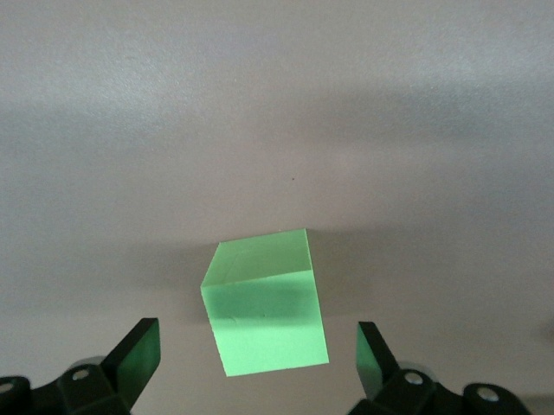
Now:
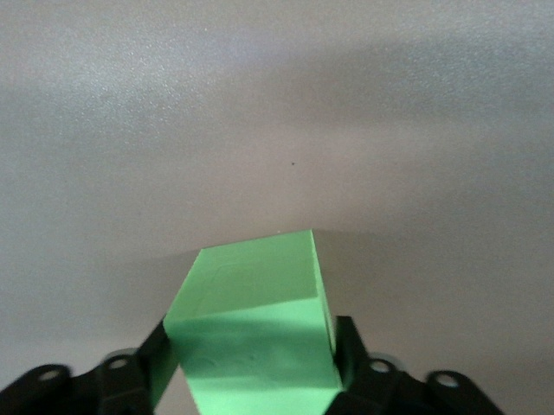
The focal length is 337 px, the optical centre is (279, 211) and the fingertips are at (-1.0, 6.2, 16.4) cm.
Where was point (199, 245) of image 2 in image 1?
[217, 240]
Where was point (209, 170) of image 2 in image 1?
[229, 181]
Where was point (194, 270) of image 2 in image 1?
[217, 256]
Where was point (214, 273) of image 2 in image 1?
[233, 257]
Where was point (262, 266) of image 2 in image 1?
[269, 253]
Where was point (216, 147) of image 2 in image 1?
[236, 164]
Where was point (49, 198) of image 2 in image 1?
[102, 197]
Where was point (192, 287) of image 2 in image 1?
[218, 266]
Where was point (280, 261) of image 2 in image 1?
[282, 250]
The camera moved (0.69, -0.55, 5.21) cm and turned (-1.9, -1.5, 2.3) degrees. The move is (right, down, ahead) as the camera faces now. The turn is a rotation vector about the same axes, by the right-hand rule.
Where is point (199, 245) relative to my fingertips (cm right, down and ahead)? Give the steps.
Match in image 1: (217, 240)
Lens distortion: small
With the camera's turn undone = (217, 240) rotated by (1.9, 1.5, -2.3) degrees = (227, 231)
Disparity in x = 227 - 199 = 28 px
Pixels from centre = 227 - 279 = -52 px
Depth = (focal length * move right - pixels from centre * move ahead) / disparity = (337 * 0.69 - (-52) * 5.21) / 28 = (232.53 - (-270.92)) / 28 = 503.45 / 28 = 18.0 cm
Right of the camera = (x - centre x) * depth / focal length = (199 - 279) * 18.0 / 337 = -4.3 cm
Down from the camera = (y - centre y) * depth / focal length = (245 - 211) * 18.0 / 337 = 1.8 cm
From the fingertips = (right, down, depth) - fingertips = (-4.3, 1.8, 18.0) - (-1.0, 6.2, 16.4) = (-3.3, -4.4, 1.6) cm
Would the fingertips close on that exact spot? no
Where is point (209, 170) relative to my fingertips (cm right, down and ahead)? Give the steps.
Match in image 1: (229, 181)
Lens distortion: small
With the camera's turn undone = (229, 181) rotated by (1.9, 1.5, -2.3) degrees = (236, 172)
Disparity in x = 236 - 209 = 27 px
Pixels from centre = 236 - 279 = -43 px
Depth = (focal length * move right - pixels from centre * move ahead) / disparity = (337 * 0.69 - (-43) * 5.21) / 27 = (232.53 - (-224.03)) / 27 = 456.56 / 27 = 16.9 cm
Right of the camera = (x - centre x) * depth / focal length = (209 - 279) * 16.9 / 337 = -3.5 cm
Down from the camera = (y - centre y) * depth / focal length = (170 - 211) * 16.9 / 337 = -2.1 cm
From the fingertips = (right, down, depth) - fingertips = (-3.5, -2.1, 16.9) - (-1.0, 6.2, 16.4) = (-2.5, -8.3, 0.5) cm
Would the fingertips close on that exact spot? no
